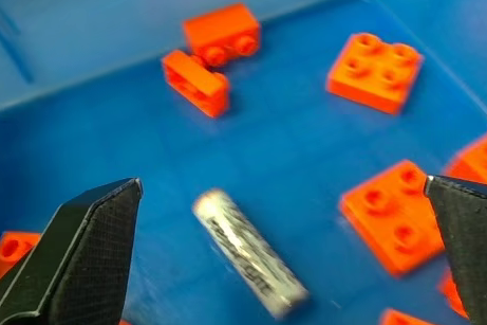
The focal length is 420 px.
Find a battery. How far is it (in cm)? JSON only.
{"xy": [267, 275], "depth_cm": 13.6}
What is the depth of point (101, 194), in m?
0.088
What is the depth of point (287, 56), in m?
0.205
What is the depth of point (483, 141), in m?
0.151
